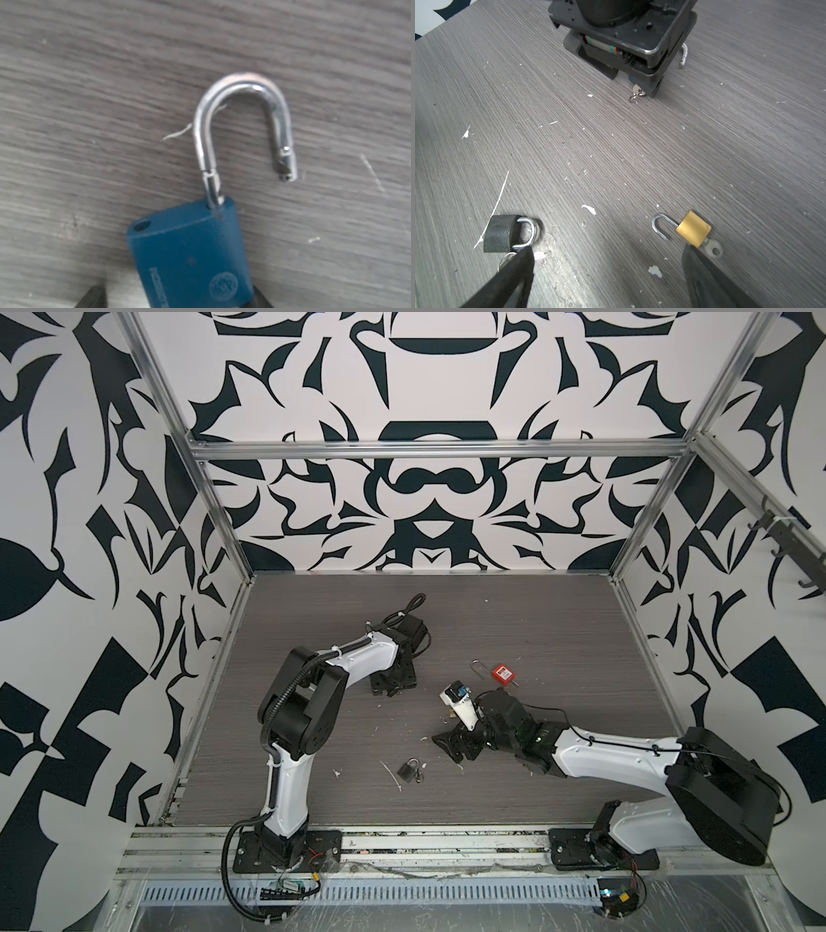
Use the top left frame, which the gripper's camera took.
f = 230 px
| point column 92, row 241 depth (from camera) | 8.4 cm. |
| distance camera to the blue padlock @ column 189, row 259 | 7.4 cm. |
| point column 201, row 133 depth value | 7.8 cm. |
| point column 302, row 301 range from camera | 10.0 cm. |
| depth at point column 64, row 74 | 7.1 cm. |
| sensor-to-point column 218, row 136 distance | 8.2 cm. |
